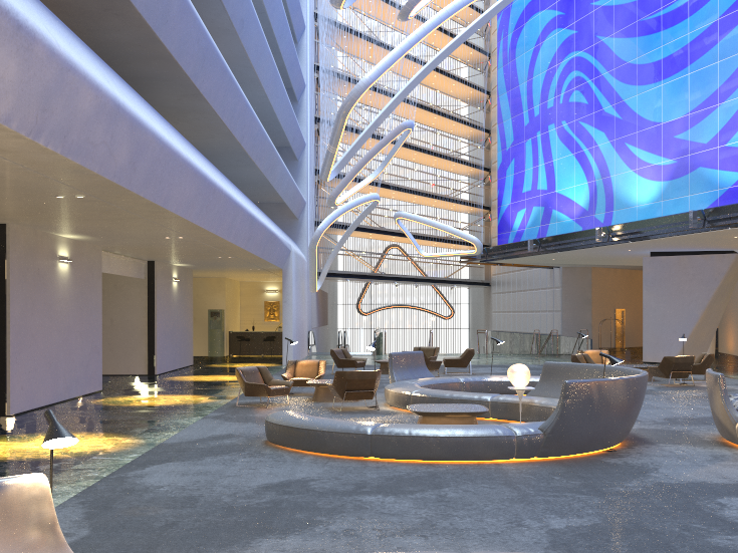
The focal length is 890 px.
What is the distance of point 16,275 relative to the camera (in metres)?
16.0

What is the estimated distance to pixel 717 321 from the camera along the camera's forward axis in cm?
3288

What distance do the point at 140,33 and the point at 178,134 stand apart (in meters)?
2.12

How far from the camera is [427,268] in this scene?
53541 millimetres

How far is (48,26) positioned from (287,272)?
2366cm

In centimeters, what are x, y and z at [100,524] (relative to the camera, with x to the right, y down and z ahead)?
(-229, 212, 748)

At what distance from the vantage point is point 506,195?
40.8 metres

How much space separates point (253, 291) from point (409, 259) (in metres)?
11.8

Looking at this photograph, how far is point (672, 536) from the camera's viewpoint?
711 centimetres

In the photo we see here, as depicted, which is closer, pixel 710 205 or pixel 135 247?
pixel 135 247

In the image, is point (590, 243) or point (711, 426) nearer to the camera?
point (711, 426)

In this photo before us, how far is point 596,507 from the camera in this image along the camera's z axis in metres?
8.19

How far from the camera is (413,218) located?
39.2m

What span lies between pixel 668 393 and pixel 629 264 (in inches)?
760

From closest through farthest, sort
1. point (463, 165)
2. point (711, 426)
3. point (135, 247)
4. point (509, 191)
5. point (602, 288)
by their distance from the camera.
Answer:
point (711, 426) < point (135, 247) < point (509, 191) < point (602, 288) < point (463, 165)

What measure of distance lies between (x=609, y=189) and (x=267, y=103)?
41.6 feet

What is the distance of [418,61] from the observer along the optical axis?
53.3 meters

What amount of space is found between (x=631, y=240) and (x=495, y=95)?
31.3 meters

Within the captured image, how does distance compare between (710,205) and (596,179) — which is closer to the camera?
(710,205)

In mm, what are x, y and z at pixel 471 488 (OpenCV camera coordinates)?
(1053, 2180, 9089)

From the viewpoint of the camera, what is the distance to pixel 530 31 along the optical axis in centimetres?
3883

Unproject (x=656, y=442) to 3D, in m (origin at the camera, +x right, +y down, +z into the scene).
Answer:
(4.01, 2.32, 12.43)

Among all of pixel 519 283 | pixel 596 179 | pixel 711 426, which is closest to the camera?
pixel 711 426
